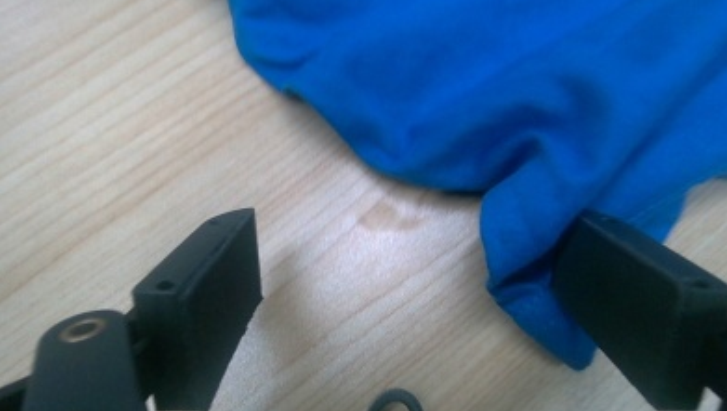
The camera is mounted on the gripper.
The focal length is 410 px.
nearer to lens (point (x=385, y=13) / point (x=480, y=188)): Point (x=480, y=188)
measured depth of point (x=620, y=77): 4.2 inches
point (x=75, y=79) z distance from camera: 5.5 inches
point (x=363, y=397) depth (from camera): 4.0 inches
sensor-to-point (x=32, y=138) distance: 5.2 inches
